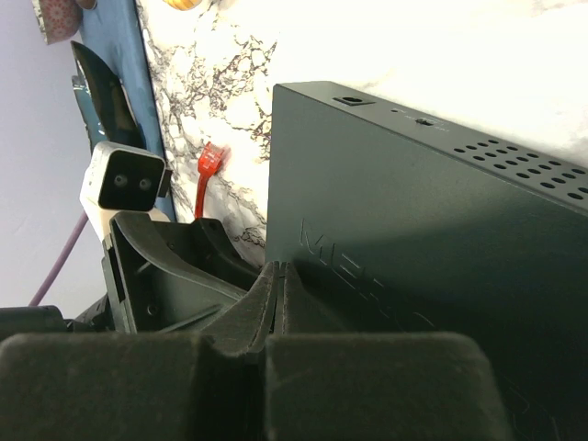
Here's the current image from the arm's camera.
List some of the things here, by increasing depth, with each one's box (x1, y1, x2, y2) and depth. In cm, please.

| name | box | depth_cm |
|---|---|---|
| black metal box | [266, 82, 588, 441] | 9.6 |
| red ethernet cable | [194, 141, 228, 219] | 25.0 |

